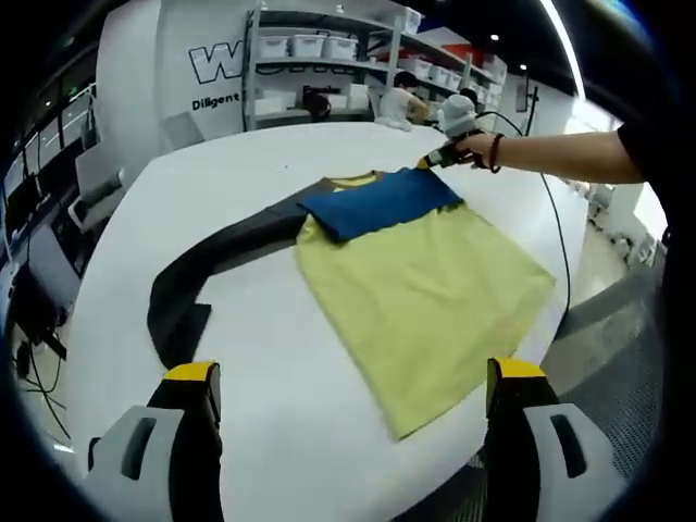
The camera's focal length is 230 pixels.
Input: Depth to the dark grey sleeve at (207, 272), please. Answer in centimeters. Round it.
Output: 23
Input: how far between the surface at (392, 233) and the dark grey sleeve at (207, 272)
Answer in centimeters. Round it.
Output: 25
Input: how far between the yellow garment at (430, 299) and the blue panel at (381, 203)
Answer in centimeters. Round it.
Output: 18
